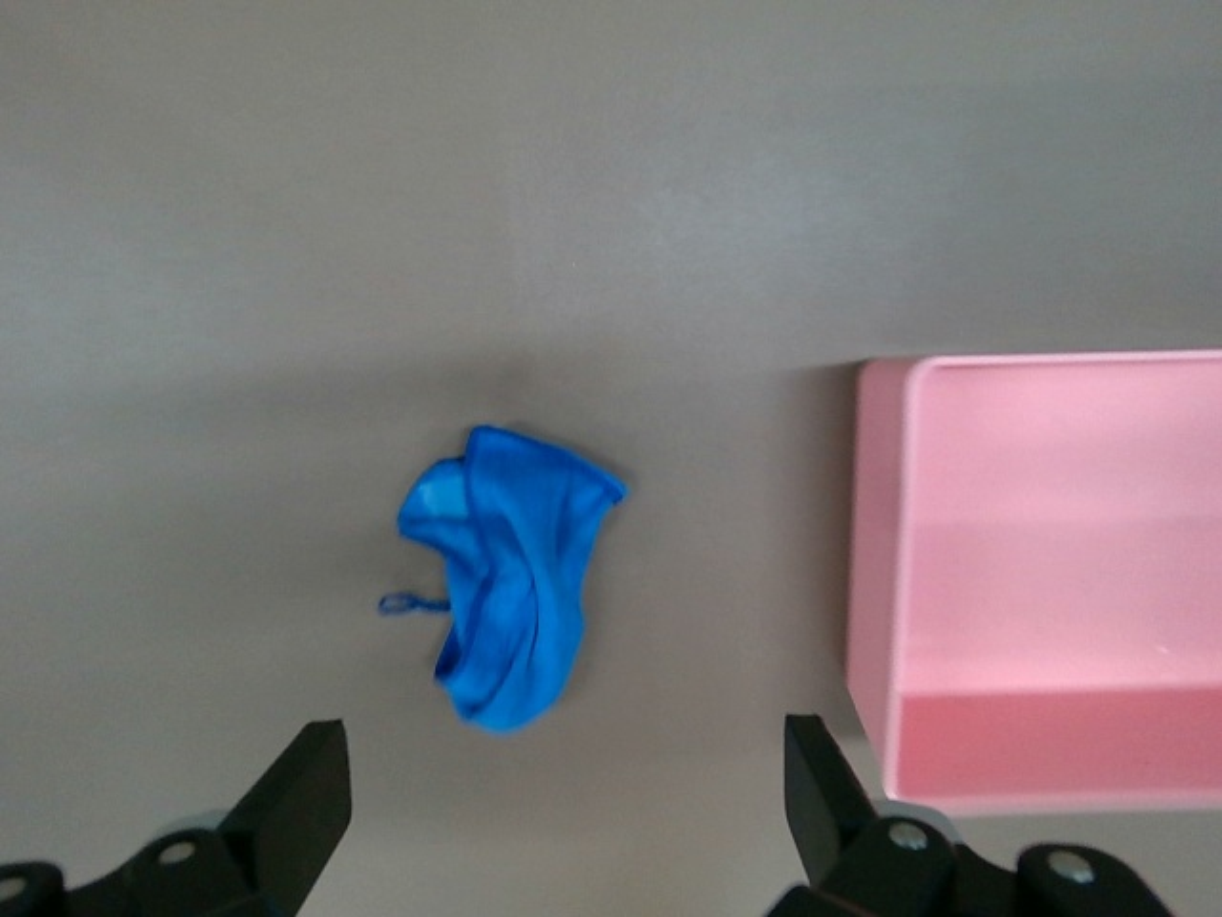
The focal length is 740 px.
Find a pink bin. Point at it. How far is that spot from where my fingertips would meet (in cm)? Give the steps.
Where the fingertips would meet: at (566, 730), depth ≈ 16.4 cm
Pink bin: at (1037, 602), depth ≈ 47.1 cm
Ahead = object depth - fingertip depth = 47.1 - 16.4 = 30.7 cm
Right of the fingertips ≈ 28.2 cm
Down from the fingertips ≈ 3.1 cm
Straight-line distance = √(ahead² + right² + down²) = √(30.7² + 28.2² + 3.1²) = 41.8 cm
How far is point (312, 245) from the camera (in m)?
0.43
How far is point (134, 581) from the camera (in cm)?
47.5
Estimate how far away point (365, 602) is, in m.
0.48
